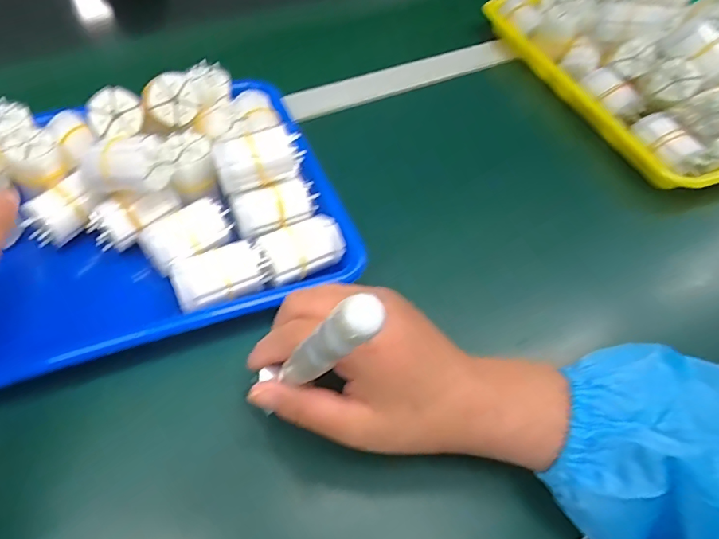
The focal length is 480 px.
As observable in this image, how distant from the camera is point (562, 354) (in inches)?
53.19

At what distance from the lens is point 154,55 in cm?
171.5

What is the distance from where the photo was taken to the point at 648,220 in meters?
0.909

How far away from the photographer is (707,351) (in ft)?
3.844

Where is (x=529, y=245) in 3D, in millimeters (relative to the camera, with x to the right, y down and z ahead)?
(390, -59, 1182)

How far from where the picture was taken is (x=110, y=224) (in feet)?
1.083

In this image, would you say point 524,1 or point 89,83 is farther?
point 89,83

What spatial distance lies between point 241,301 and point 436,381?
0.483 feet

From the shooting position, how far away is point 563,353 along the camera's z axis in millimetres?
1343

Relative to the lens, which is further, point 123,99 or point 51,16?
point 51,16

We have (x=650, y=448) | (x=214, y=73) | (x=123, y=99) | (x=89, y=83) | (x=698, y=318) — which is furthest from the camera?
(x=89, y=83)

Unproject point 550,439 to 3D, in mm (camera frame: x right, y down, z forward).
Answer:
(98, 89, 271)

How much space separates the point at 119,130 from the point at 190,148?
2.13 inches

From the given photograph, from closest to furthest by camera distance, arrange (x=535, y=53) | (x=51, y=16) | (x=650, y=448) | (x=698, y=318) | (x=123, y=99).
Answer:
(x=650, y=448) → (x=123, y=99) → (x=535, y=53) → (x=698, y=318) → (x=51, y=16)

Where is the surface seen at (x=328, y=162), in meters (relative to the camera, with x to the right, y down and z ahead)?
(-0.064, -0.206, 0.906)

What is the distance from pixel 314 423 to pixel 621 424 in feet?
0.517

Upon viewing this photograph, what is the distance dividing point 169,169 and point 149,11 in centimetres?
163.0

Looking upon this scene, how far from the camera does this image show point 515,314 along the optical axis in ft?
4.378

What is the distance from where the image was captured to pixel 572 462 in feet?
0.892

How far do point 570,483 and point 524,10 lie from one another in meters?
0.534

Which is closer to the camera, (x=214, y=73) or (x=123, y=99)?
(x=123, y=99)

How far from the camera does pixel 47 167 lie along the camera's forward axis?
0.337 meters

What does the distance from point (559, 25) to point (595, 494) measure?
475 mm
